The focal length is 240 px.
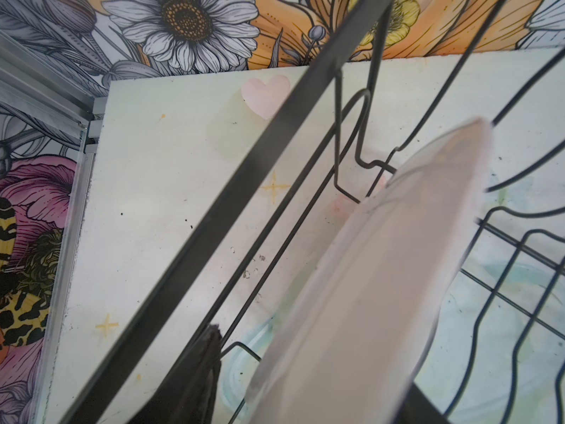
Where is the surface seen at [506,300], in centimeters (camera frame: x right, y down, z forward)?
(17.1, 6.3, 17.9)

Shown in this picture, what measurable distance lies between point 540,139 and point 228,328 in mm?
307

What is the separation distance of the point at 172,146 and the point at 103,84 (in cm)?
13.1

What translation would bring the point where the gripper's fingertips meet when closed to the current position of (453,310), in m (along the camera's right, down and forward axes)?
(0.132, 0.023, 0.089)

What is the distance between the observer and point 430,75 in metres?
0.22

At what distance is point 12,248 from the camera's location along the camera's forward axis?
0.26 meters

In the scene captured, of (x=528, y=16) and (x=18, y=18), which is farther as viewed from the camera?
(x=18, y=18)

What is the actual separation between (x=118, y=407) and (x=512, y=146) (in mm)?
400

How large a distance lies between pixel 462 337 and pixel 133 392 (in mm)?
274

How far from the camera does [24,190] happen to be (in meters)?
0.27

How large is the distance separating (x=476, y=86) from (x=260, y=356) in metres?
0.30

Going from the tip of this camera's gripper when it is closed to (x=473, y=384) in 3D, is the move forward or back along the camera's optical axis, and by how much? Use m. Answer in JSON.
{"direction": "forward", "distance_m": 0.079}

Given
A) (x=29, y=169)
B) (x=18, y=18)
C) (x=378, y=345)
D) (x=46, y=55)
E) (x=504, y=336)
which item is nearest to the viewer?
(x=378, y=345)

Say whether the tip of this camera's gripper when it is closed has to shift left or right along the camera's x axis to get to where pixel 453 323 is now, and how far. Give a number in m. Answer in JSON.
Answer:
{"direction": "right", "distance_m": 0.131}

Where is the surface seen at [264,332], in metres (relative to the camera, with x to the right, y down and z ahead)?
(-0.015, 0.095, 0.206)

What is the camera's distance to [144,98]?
0.883ft

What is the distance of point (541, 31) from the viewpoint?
7.90 inches

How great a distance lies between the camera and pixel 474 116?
0.21 metres

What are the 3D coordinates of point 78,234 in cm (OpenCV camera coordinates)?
(-25.4, 2.6, 30.5)

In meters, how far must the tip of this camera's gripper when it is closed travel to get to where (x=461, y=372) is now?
0.17

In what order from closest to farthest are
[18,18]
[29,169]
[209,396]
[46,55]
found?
[209,396], [18,18], [46,55], [29,169]

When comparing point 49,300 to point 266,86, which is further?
point 49,300

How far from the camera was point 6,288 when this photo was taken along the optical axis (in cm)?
25.4

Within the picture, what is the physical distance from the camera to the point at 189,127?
9.97 inches

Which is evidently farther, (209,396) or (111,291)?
(111,291)

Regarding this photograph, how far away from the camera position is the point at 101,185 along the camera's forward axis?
258 millimetres

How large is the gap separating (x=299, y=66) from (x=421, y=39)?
0.12 m
